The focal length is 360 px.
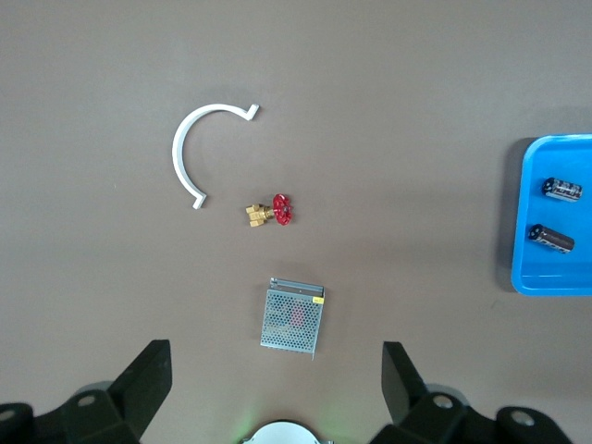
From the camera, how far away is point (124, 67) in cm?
58.5

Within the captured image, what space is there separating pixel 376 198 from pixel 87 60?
20.94 inches

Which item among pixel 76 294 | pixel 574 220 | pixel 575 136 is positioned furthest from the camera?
pixel 76 294

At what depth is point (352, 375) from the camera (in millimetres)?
684

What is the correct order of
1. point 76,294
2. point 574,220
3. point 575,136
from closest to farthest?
point 575,136 → point 574,220 → point 76,294

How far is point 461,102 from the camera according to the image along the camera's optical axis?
569mm

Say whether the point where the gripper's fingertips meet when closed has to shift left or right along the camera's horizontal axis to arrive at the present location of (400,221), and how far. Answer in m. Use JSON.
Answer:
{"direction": "right", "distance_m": 0.185}

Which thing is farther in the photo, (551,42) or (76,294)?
(76,294)

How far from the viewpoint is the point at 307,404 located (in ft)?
2.309

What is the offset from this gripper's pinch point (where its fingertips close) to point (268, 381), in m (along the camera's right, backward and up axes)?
(-0.049, -0.533, -0.242)

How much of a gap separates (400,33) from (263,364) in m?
0.626

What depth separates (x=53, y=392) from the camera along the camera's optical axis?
2.390 ft

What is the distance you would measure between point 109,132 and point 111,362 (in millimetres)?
443

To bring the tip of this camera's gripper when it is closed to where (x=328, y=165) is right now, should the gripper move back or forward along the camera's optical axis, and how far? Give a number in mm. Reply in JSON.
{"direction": "forward", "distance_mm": 437}

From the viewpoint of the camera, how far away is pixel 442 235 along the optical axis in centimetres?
61.7

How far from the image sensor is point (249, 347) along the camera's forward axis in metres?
0.684

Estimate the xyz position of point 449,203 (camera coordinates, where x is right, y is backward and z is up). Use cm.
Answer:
(25.4, -60.5, 3.9)

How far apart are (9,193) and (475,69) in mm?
826

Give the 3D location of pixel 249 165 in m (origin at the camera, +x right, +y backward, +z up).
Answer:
(-0.084, -0.608, 0.103)

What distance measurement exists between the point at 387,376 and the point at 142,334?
0.659 m

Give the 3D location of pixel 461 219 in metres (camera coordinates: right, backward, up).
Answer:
(0.277, -0.610, 0.011)

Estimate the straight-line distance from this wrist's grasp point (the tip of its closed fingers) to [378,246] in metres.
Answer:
0.487

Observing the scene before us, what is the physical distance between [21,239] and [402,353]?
30.02 inches

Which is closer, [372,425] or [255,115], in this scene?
[255,115]

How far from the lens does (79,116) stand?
606 millimetres

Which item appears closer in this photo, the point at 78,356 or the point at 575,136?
the point at 575,136

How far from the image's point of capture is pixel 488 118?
57.2 centimetres
